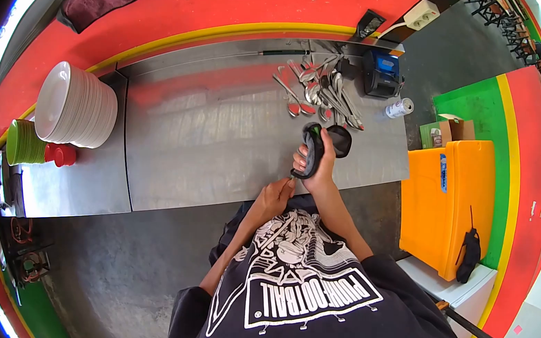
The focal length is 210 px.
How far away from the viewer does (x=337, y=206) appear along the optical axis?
1.334ft

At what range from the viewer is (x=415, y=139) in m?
1.534

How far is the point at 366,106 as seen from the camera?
2.162 feet

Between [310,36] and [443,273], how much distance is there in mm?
1524

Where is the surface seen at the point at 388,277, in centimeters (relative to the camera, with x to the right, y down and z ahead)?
(21.1, 19.9, 30.3)

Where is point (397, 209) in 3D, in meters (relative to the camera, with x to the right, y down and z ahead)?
(1.048, 0.338, 1.512)

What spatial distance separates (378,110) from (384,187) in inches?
39.95

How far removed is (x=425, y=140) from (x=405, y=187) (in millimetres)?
480

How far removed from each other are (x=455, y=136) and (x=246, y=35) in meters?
1.660

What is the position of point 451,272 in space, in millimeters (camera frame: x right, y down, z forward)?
(1150, 675, 862)

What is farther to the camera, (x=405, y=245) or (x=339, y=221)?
(x=405, y=245)

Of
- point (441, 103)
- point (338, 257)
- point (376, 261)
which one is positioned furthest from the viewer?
point (441, 103)

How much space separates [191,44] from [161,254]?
61.88 inches

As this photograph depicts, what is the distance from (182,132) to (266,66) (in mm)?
363

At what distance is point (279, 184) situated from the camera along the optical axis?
436 millimetres

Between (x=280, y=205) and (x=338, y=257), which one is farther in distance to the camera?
(x=280, y=205)

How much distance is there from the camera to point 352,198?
1.453 metres

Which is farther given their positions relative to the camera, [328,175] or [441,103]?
[441,103]

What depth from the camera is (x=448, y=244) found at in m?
0.914

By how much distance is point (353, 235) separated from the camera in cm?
38.9

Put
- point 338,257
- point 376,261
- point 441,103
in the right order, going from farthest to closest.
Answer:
point 441,103
point 376,261
point 338,257

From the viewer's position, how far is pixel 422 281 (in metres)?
1.046

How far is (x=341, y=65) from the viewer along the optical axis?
2.057 ft
